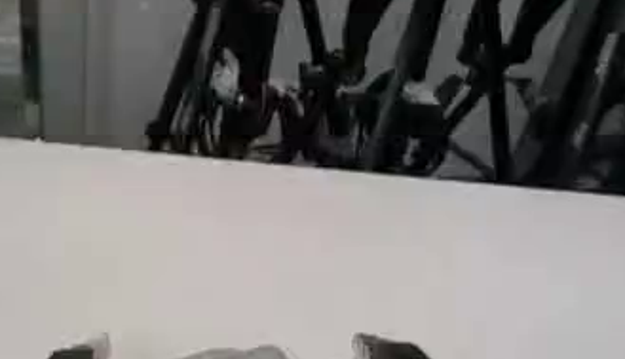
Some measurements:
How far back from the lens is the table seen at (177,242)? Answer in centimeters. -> 28.1cm
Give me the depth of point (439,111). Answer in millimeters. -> 1026mm
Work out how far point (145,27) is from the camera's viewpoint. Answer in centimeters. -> 117.3cm
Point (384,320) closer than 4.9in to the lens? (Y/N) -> N
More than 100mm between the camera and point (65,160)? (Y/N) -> Y
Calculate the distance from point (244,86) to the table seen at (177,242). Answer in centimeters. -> 51.3cm
